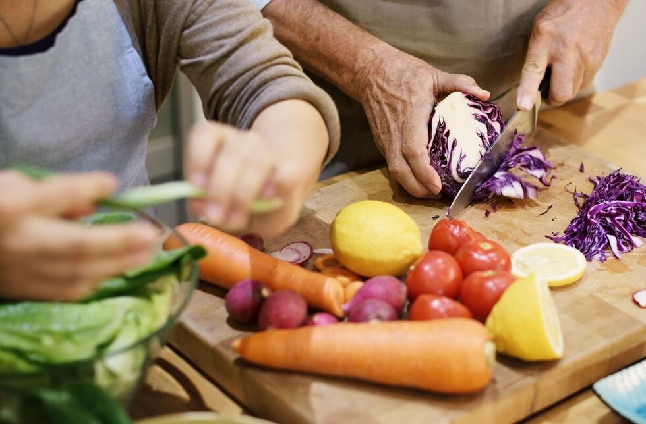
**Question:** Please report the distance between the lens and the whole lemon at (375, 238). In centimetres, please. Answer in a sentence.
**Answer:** In this image, the depth of the whole lemon at (375, 238) is roughly 94.4 centimeters.

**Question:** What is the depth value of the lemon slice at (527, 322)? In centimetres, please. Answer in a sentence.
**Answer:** Looking through the camera, the lemon slice at (527, 322) is about 85.4 centimeters away.

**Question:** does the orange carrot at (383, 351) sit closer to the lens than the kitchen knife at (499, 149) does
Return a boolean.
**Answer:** true

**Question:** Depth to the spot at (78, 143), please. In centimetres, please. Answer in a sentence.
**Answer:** The spot at (78, 143) sits 95.8 centimeters from the camera.

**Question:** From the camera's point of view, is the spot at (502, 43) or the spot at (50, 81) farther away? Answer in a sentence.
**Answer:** Between the spot at (502, 43) and the spot at (50, 81), the one that lies farther from the camera is the spot at (502, 43).

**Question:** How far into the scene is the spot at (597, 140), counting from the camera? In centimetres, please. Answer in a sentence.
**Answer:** The spot at (597, 140) sits 133.5 centimeters from the camera.

